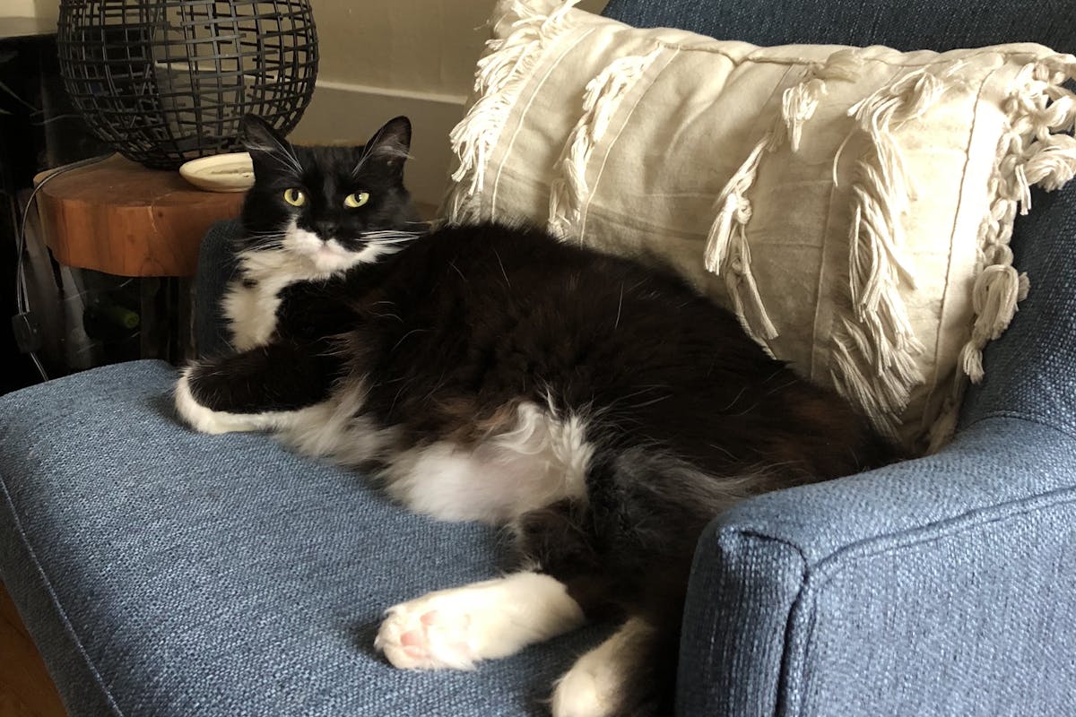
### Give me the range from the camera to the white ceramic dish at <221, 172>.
160.0 centimeters

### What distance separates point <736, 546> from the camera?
81.2 centimeters

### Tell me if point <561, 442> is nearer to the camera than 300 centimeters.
Yes

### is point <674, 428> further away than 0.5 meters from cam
Yes

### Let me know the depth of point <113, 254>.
152.8 centimeters

